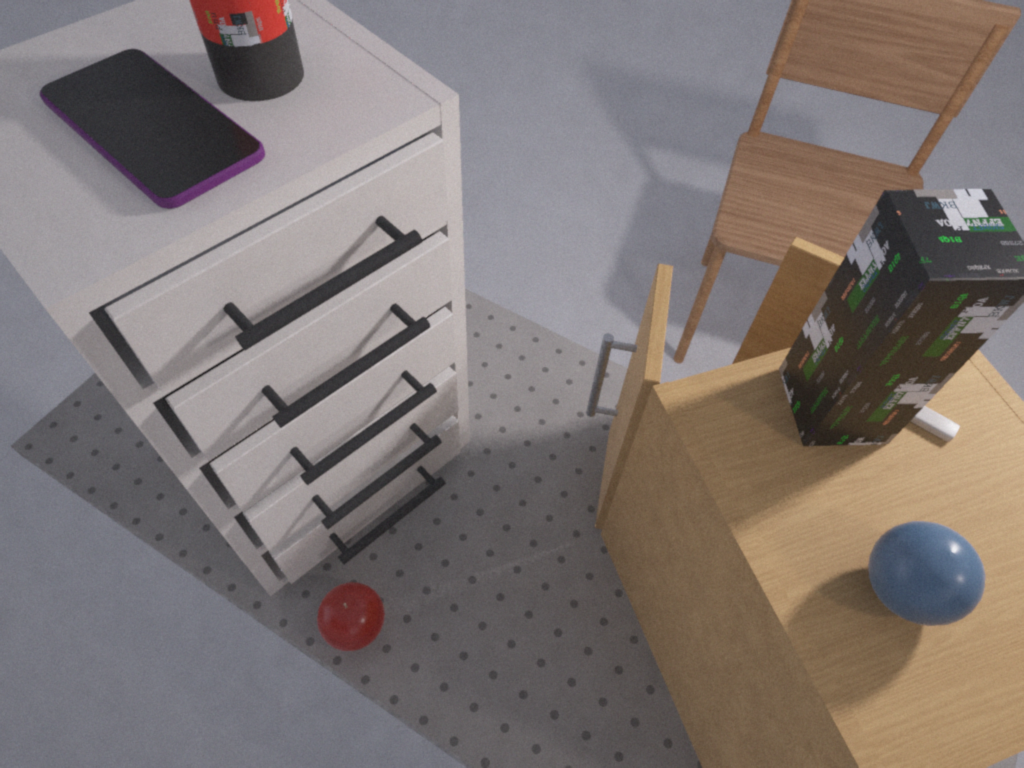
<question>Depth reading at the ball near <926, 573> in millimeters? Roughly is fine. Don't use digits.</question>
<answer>Four hundred forty-seven millimetres</answer>
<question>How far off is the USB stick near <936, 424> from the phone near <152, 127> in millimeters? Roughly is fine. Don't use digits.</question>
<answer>Six hundred six millimetres</answer>
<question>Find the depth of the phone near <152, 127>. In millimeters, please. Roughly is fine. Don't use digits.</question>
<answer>Four hundred sixty-three millimetres</answer>
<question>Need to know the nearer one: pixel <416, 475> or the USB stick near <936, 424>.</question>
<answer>The USB stick near <936, 424></answer>
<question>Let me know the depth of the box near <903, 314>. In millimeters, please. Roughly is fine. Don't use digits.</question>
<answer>Four hundred twenty-nine millimetres</answer>
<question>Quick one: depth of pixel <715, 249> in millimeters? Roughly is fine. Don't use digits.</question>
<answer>One thousand six hundred seven millimetres</answer>
